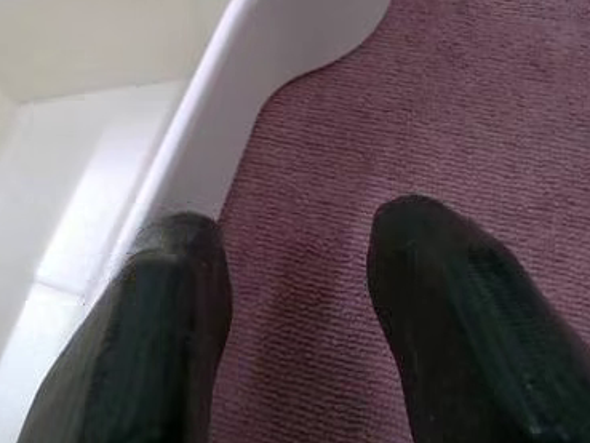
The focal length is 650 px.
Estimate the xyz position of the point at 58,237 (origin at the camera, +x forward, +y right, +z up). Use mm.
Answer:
(139, -51, -3)

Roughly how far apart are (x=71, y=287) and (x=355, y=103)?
7.3cm

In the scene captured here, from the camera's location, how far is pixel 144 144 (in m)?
0.14

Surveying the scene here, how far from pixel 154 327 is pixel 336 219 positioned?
0.07 meters

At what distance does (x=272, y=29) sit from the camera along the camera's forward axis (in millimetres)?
124

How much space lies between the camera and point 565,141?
137mm

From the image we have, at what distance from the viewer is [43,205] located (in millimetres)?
143

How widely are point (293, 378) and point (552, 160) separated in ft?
0.22

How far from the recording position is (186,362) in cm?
6.5

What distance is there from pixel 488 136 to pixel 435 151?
0.01 m

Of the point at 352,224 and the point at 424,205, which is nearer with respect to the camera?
the point at 424,205

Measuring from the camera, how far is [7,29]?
0.441 feet

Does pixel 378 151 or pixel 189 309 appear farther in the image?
pixel 378 151

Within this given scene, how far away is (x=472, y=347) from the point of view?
0.07m

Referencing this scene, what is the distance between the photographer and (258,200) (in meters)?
0.14

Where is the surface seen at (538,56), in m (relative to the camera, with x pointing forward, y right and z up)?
(0.146, 0.054, 0.037)

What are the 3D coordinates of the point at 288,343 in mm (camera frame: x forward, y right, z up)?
(124, -1, -23)

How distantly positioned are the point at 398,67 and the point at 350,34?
0.050 ft

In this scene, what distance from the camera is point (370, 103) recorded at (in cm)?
14.5

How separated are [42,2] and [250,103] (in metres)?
0.05
